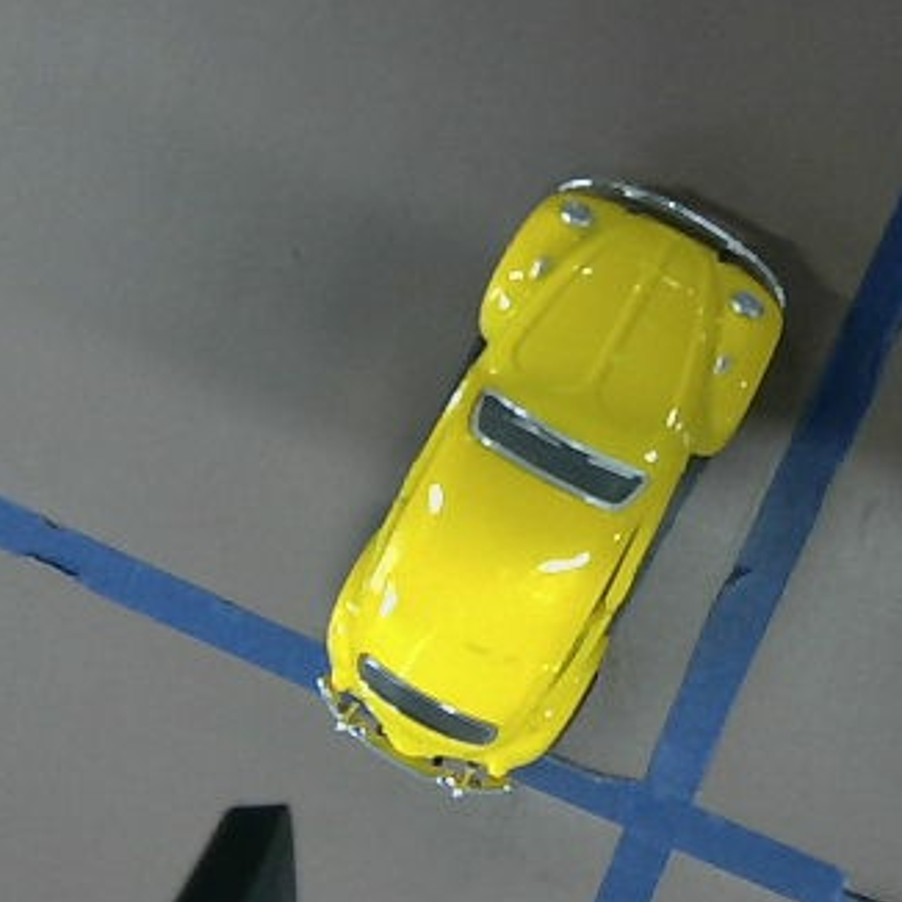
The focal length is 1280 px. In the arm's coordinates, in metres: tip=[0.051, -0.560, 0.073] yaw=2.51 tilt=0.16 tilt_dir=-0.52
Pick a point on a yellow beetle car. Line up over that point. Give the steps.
Yellow beetle car: at (629, 319)
Spot straight below the gripper: (716, 631)
Offset right in the picture ≈ -0.012 m
Offset up in the picture ≈ 0.061 m
Picture right, in the arm's axes = (cos(yaw), sin(yaw)) = (cos(2.51), sin(2.51)) = (-0.807, 0.590)
Picture up, in the arm's axes = (-sin(yaw), cos(yaw)) = (-0.590, -0.807)
Move = offset right * picture right + offset up * picture up = -0.012 * (-0.807, 0.590) + 0.061 * (-0.590, -0.807) = (-0.026, -0.056) m
New position = tip + move = (0.051, -0.560) + (-0.026, -0.056) = (0.025, -0.616) m
Distance to move = sqrt((-0.026)^2 + (-0.056)^2) = 0.062 m
Lined up before the move (within 0.02 m)? 0.062 >= 0.02, so no
